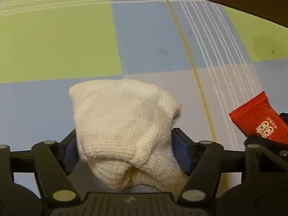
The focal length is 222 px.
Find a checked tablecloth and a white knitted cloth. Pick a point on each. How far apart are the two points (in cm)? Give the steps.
Checked tablecloth: at (46, 38), depth ≈ 21.8 cm
White knitted cloth: at (127, 133), depth ≈ 12.2 cm
Difference across the image ≈ 11.2 cm
Depth difference = 21.8 - 12.2 = 9.6 cm
Total distance = √(difference across the image² + depth difference²) = √(11.2² + 9.6²) = 14.8 cm
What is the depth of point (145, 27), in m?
0.232
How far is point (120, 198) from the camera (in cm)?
6.0
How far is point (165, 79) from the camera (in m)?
0.203
